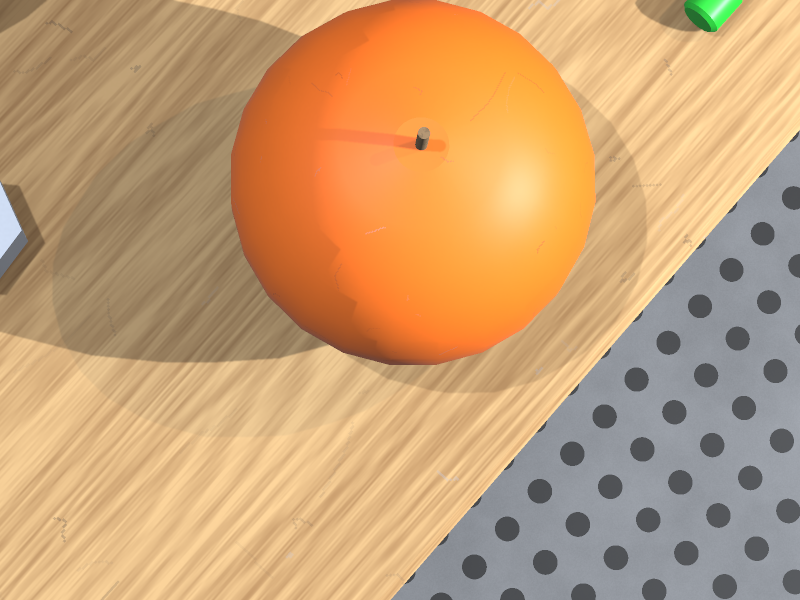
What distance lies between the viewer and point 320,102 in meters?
0.492

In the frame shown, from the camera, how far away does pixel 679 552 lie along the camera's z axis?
126.8 cm

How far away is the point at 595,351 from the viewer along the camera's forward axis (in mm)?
554

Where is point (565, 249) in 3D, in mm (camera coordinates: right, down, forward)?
(35, -11, 504)

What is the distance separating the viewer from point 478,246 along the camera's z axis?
48.8 centimetres

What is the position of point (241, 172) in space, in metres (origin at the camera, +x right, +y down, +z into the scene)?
(-0.033, -0.027, 0.505)

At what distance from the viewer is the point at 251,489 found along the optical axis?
545mm

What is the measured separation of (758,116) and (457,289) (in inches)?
4.39

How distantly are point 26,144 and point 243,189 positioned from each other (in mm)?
76

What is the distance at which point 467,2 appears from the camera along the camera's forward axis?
1.859ft

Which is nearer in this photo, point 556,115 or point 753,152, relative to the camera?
point 556,115

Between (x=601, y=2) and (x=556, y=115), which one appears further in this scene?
(x=601, y=2)

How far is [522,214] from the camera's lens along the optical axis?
19.32 inches

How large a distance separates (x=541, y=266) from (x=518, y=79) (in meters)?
0.039

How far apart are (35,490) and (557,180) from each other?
142 millimetres

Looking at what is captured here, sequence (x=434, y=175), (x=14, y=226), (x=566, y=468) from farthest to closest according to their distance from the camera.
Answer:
(x=566, y=468) → (x=14, y=226) → (x=434, y=175)

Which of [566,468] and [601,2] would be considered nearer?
[601,2]

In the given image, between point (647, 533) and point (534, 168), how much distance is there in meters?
0.798

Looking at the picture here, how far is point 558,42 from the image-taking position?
56.6 centimetres

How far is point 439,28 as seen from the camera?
498 millimetres

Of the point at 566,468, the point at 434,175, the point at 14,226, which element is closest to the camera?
the point at 434,175

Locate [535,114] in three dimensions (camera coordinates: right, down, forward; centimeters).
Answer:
(2.8, -3.8, 49.5)

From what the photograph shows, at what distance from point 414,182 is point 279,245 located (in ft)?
0.109
